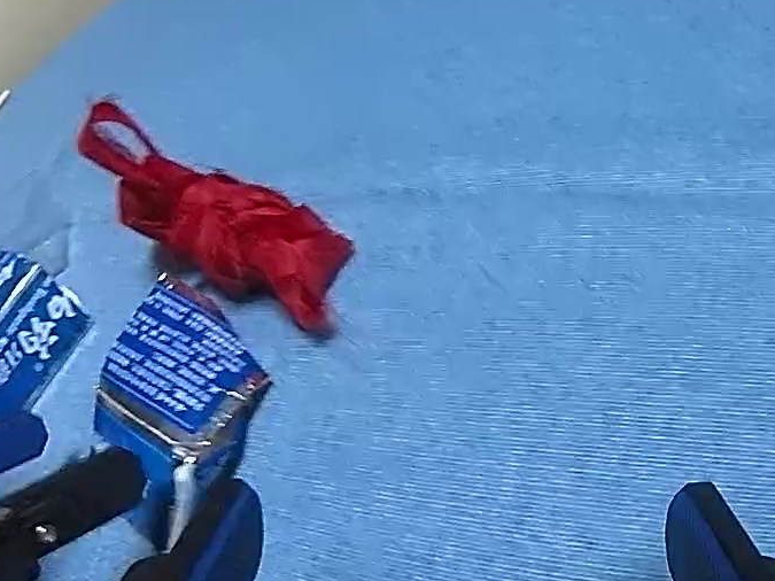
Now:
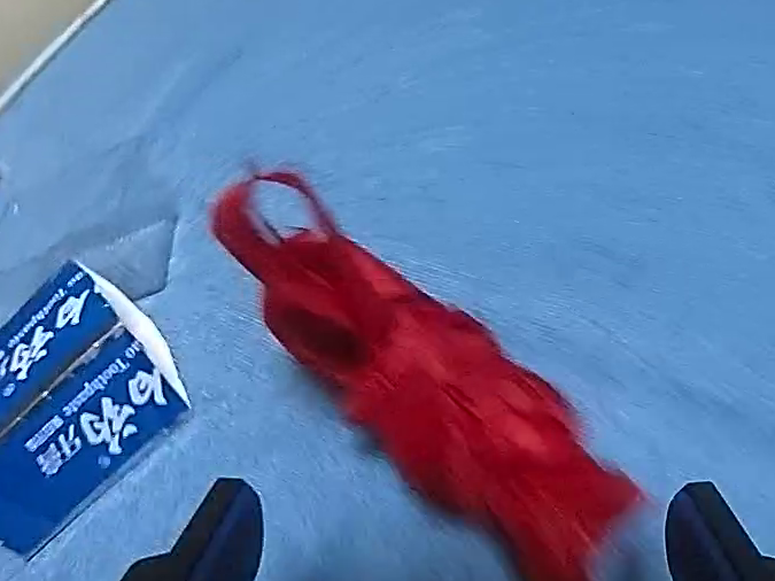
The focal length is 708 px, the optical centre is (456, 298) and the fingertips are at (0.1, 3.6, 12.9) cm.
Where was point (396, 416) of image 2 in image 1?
[193, 236]
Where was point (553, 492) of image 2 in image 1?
[273, 235]
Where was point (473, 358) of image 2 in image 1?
[233, 190]
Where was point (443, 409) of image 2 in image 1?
[214, 217]
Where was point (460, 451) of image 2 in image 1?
[227, 239]
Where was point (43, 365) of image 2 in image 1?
out of view
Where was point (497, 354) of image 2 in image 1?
[243, 188]
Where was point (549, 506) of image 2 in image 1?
[281, 251]
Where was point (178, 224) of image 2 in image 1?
[72, 228]
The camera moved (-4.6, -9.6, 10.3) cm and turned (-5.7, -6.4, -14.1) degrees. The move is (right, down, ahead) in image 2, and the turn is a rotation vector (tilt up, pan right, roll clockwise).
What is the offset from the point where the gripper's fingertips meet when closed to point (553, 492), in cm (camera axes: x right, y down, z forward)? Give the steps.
In image 1: (273, 235)
Lens distortion: small
With the camera's turn undone = (273, 235) rotated by (5.7, 6.4, 14.1) degrees = (382, 133)
Parallax in y = 133 - 492 = -359 px
Pixels from centre = 133 - 298 = -165 px
Depth = (focal length * move down - pixels from centre * move ahead) / parallax = (708 * (-9.6) - (-165) * 10.3) / (-359) = (-6796.8 - (-1699.5)) / (-359) = -5097.3 / (-359) = 14.2 cm
Right of the camera = (x - centre x) * depth / focal length = (553 - 456) * 14.2 / 708 = 1.9 cm
Down from the camera = (y - centre y) * depth / focal length = (492 - 298) * 14.2 / 708 = 3.9 cm
Offset = (right, down, depth) - fingertips = (1.9, 3.9, 14.2) - (0.1, 3.6, 12.9) = (1.8, 0.3, 1.3) cm
If I closed now, would that point be between the fingertips? maybe
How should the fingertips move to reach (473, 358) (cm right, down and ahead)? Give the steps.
In image 1: (233, 190)
Lens distortion: small
With the camera's turn undone = (233, 190) rotated by (5.7, 6.4, 14.1) degrees = (354, 79)
Parallax in y = 79 - 358 = -279 px
Pixels from centre = 79 - 298 = -219 px
Depth = (focal length * move down - pixels from centre * move ahead) / parallax = (708 * (-9.6) - (-219) * 10.3) / (-279) = (-6796.8 - (-2255.7)) / (-279) = -4541.1 / (-279) = 16.3 cm
Right of the camera = (x - centre x) * depth / focal length = (473 - 456) * 16.3 / 708 = 0.4 cm
Down from the camera = (y - centre y) * depth / focal length = (358 - 298) * 16.3 / 708 = 1.4 cm
Offset = (right, down, depth) - fingertips = (0.4, 1.4, 16.3) - (0.1, 3.6, 12.9) = (0.3, -2.2, 3.4) cm
If I closed now, would that point be between the fingertips? no
